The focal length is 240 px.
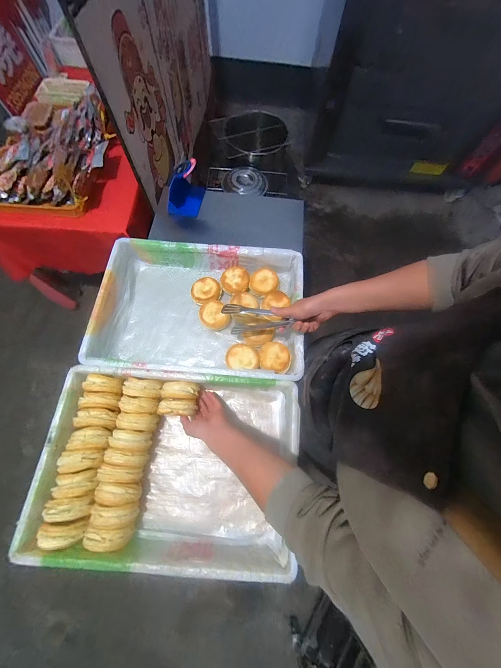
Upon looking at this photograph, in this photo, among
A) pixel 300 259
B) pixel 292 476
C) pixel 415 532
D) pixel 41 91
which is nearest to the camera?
pixel 415 532

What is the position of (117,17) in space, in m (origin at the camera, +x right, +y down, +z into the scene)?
(-0.414, -0.983, 0.736)

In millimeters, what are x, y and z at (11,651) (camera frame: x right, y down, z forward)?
(-1145, 1517, 1132)

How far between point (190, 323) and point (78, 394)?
0.360 meters

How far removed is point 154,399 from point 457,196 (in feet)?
9.402

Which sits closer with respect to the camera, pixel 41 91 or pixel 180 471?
pixel 180 471

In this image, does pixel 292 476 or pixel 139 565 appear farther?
pixel 139 565

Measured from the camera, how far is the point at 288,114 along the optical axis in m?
1.952

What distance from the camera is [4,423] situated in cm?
155.3

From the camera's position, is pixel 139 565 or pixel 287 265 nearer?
pixel 139 565

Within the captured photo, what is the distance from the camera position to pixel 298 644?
43.64 inches

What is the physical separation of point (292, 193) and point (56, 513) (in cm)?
222.1

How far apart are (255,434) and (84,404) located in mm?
452

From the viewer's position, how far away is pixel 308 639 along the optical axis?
1135 mm

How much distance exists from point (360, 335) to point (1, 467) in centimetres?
201.5

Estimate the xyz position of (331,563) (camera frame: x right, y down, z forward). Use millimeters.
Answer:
(95, 271, 279)

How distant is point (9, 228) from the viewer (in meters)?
1.035

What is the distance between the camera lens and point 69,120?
117.1 cm

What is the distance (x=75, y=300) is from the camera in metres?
1.690

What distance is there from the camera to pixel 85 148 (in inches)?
45.00

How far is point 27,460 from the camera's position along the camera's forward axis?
1.418m

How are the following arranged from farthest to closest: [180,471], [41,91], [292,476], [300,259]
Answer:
[41,91] → [300,259] → [180,471] → [292,476]

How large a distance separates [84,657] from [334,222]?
3.213 m
